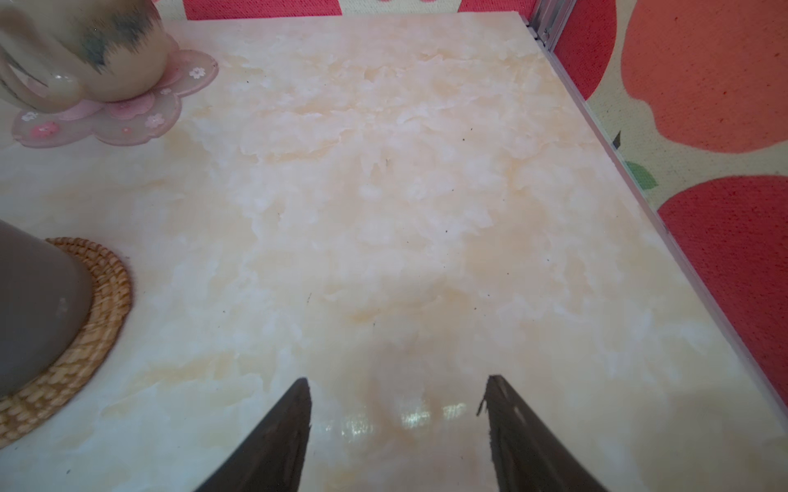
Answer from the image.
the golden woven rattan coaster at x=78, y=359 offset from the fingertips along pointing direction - 1.5 in.
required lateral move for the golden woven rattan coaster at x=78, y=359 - Left.
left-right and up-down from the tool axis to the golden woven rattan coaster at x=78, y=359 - Left: 6.4 in, then down: 1.2 in.
